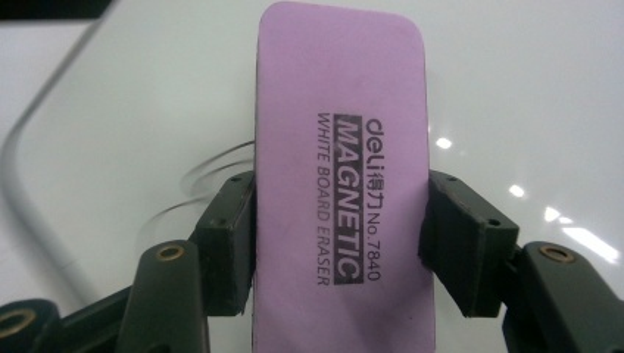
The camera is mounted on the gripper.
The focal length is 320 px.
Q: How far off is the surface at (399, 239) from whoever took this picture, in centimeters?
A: 8.4 centimeters
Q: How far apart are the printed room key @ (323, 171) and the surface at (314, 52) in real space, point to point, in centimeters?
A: This photo doesn't show any printed room key.
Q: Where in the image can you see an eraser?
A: (342, 169)
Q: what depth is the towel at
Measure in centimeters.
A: I'd need a view that shows the towel, and this one doesn't.
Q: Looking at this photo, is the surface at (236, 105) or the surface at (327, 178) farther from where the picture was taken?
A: the surface at (236, 105)
